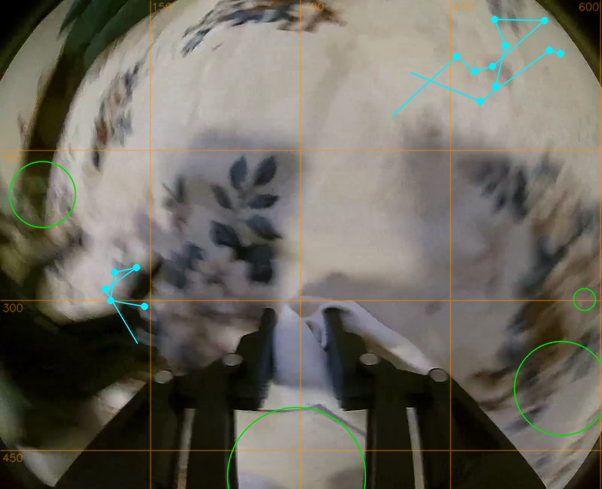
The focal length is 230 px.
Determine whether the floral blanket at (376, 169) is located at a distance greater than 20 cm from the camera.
Nope

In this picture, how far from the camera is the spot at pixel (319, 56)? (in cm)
11.1 cm

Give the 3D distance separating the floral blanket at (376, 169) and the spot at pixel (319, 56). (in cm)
9.0 cm

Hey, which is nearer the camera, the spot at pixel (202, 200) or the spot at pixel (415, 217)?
The spot at pixel (415, 217)

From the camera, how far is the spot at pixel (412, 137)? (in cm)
10.1 cm

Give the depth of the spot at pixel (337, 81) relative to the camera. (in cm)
11.0 cm

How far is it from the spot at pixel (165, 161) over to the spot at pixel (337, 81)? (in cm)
15.0 cm

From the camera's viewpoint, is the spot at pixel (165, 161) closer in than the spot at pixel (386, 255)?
Nope

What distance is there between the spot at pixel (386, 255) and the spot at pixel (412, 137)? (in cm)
6.5 cm

